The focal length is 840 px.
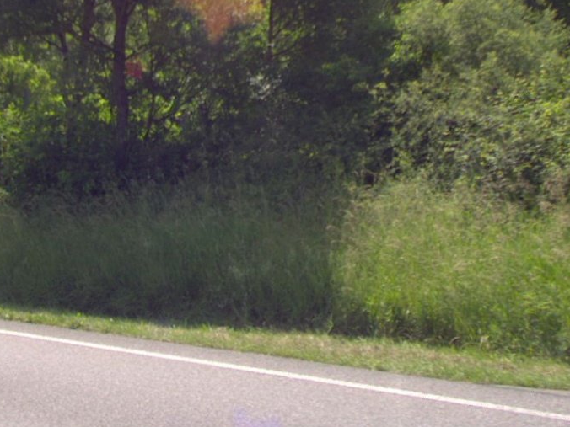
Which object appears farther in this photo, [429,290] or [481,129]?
[481,129]

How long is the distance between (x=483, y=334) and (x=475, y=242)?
4.97 feet

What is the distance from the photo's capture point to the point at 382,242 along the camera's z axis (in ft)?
36.8

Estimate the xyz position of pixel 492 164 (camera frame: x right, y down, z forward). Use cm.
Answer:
(322, -76, 1412)

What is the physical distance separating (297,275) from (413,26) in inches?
269

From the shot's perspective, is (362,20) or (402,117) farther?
(362,20)

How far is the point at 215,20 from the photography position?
19842 mm

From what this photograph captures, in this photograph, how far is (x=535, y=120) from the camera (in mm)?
12857

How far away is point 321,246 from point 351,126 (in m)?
3.57

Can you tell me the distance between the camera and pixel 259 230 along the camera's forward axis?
13.3 m

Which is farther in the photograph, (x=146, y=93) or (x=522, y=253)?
(x=146, y=93)

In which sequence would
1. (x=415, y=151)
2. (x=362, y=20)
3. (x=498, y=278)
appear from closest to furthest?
(x=498, y=278) → (x=415, y=151) → (x=362, y=20)

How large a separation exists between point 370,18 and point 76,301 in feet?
32.3

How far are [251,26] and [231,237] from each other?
8.16 m

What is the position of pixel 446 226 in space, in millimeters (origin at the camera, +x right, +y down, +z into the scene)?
(1977, 142, 11098)

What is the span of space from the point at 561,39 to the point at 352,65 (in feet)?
12.1

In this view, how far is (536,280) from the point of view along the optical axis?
34.2ft

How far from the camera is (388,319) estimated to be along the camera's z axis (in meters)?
10.9

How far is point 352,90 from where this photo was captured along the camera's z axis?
52.2 feet

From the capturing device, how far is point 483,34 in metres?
16.3

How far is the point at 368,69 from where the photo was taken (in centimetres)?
1649

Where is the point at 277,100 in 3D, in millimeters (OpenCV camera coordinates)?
(-192, -2618, 20179)

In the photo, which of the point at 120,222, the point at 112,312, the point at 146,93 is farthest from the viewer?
the point at 146,93
